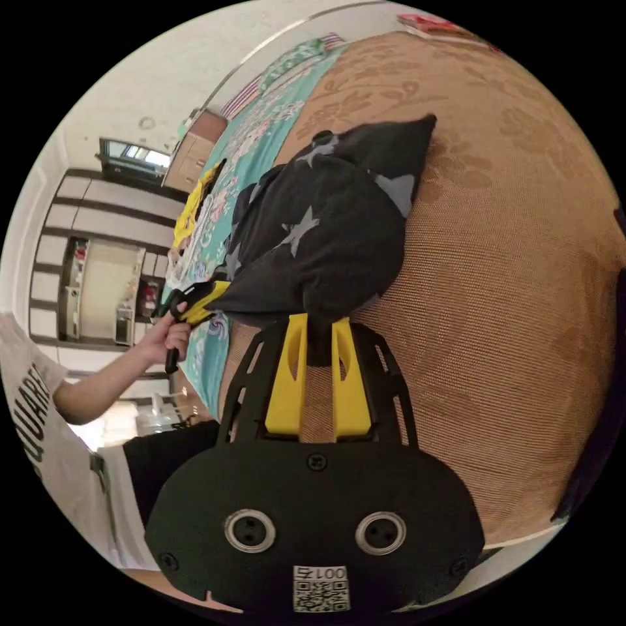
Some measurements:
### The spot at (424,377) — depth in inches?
About 5.6 inches.

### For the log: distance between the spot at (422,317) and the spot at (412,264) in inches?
About 2.0 inches apart.

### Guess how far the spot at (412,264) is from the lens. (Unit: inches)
6.2 inches, roughly.

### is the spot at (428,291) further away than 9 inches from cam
No.

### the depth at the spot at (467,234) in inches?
The depth is 4.9 inches.

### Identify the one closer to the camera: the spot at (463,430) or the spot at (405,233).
The spot at (463,430) sits closer.

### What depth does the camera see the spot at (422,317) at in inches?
Approximately 5.9 inches.

